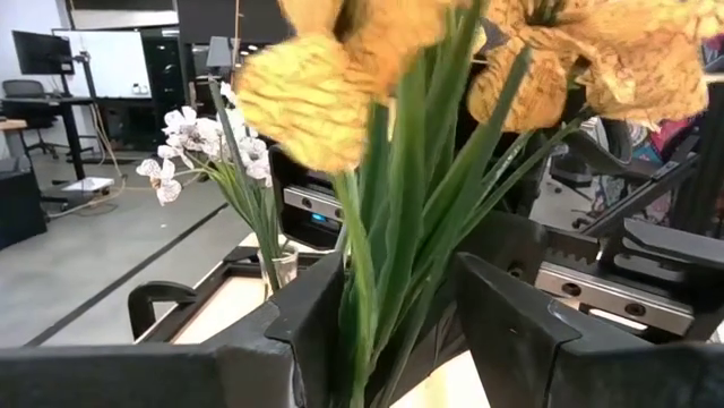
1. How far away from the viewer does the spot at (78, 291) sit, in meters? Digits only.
2.267
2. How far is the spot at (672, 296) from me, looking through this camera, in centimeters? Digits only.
12.9
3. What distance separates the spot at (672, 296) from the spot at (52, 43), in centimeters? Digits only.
462.6
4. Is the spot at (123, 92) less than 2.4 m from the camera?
nope
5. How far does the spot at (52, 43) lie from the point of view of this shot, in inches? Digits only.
130.8
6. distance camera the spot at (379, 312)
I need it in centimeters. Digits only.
9.1
